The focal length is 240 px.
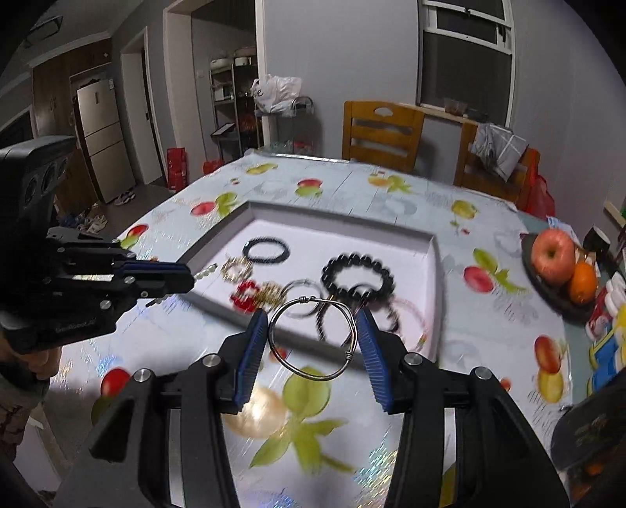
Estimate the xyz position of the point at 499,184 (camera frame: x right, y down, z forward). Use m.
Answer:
(0.877, -0.335, 0.827)

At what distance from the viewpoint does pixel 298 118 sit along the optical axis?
130.4cm

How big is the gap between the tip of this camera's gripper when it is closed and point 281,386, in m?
0.102

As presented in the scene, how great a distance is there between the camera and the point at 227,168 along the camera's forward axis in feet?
2.011

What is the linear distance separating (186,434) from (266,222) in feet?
1.181

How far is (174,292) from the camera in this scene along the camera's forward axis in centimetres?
14.9

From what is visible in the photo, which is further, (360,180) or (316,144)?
(316,144)

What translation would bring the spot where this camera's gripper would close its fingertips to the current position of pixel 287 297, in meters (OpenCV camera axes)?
(-0.026, 0.010, 0.137)

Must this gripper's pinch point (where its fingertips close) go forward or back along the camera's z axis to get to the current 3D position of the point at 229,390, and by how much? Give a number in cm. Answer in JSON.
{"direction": "back", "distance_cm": 6.3}

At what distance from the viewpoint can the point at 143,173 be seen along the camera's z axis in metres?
2.600

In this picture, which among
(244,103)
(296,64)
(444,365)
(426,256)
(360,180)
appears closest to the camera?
(444,365)

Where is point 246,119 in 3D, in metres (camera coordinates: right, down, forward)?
(-0.674, -1.449, 2.198)

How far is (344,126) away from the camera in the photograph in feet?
3.664

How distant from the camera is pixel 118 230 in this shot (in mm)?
1809

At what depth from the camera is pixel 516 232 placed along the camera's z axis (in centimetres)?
36.2

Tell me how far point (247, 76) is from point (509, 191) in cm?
249.9

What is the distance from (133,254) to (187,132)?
8.113 feet

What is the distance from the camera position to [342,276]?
0.289 metres

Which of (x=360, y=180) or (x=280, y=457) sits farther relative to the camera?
(x=360, y=180)

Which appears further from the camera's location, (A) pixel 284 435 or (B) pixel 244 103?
(B) pixel 244 103

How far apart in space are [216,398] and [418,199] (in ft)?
1.615

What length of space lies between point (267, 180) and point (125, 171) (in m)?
3.291

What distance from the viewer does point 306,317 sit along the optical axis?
0.246m

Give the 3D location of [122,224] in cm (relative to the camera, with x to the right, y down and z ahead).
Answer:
(-190.7, -32.4, 188.7)

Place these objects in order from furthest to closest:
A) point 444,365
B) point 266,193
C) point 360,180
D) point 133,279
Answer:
point 360,180 → point 266,193 → point 444,365 → point 133,279

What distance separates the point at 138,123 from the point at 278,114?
8.504 feet

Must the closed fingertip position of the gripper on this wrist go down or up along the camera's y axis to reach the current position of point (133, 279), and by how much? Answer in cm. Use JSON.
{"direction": "up", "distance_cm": 2.2}
